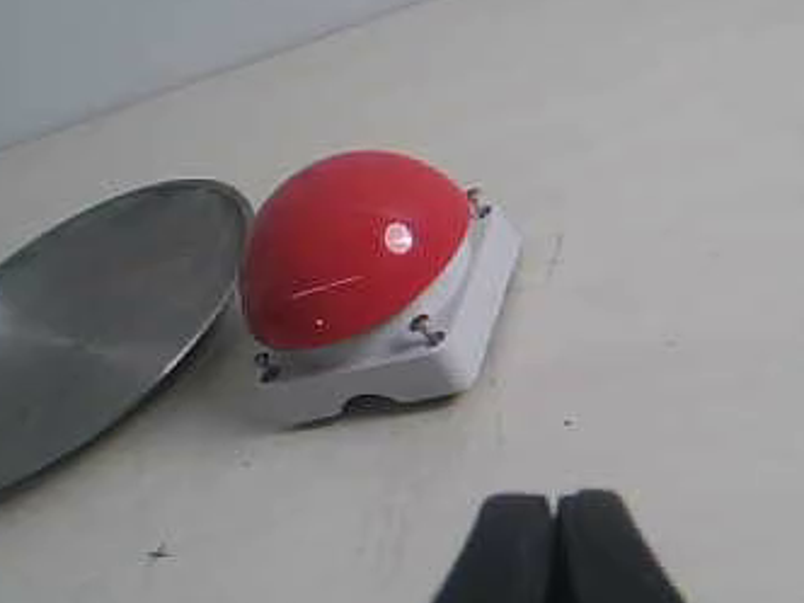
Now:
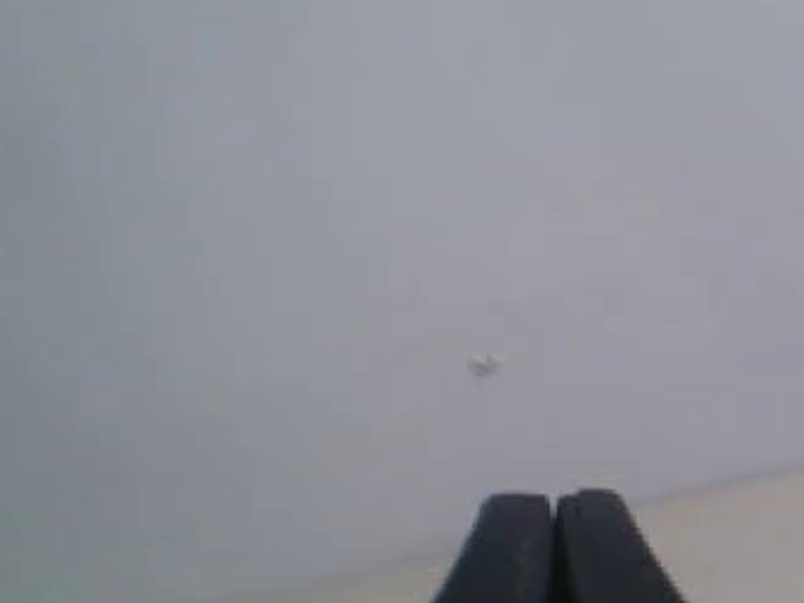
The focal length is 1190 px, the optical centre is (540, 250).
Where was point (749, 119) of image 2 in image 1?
out of view
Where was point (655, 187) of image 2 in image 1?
out of view
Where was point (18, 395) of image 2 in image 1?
out of view
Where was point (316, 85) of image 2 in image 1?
out of view
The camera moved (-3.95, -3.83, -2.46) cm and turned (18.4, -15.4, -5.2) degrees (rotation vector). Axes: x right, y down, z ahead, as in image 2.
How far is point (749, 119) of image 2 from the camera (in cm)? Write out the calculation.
Match in image 1: out of view, so can't triangulate
Estimated depth ≈ 67.5 cm
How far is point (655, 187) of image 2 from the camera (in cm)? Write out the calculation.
Match in image 1: out of view, so can't triangulate
Estimated depth ≈ 71.1 cm
